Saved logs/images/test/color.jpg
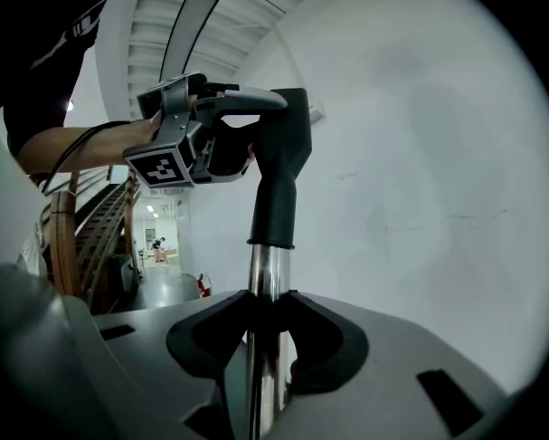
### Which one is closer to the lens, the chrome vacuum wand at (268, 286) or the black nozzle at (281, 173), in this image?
chrome vacuum wand

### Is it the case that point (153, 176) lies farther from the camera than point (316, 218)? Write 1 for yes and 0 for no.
0

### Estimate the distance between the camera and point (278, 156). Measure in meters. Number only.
0.127

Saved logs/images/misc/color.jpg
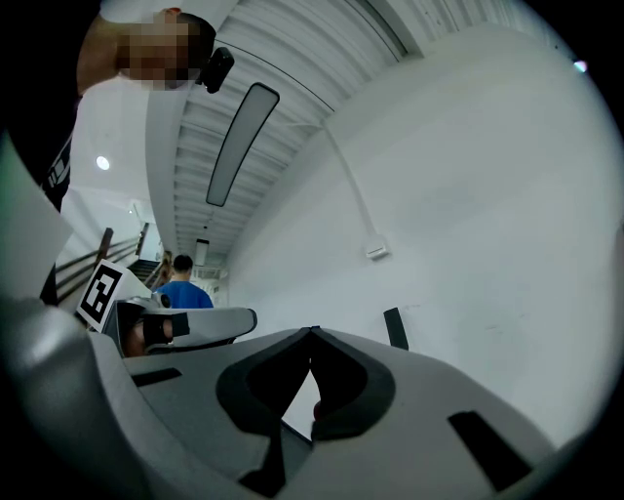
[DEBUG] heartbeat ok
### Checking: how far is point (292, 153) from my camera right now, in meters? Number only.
1.396

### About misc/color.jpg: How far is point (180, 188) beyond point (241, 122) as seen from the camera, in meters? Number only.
0.671

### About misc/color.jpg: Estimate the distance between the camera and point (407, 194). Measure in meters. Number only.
0.539

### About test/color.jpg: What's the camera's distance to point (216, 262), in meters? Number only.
1.180

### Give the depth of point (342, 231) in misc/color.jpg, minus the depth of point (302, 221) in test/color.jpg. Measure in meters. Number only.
0.330

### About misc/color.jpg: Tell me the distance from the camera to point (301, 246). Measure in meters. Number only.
1.038

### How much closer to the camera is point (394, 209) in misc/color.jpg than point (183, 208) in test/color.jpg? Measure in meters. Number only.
2.287

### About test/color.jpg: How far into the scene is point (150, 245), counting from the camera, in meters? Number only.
4.295

